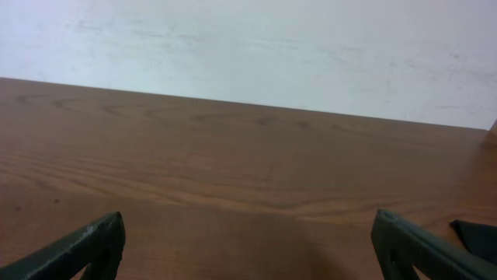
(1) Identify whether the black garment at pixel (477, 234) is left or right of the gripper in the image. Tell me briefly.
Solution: Right, I think.
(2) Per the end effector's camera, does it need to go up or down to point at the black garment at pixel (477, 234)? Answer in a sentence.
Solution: Nudge it down.
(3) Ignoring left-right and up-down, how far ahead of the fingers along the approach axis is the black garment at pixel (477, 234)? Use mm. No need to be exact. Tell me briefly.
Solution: 163 millimetres ahead.
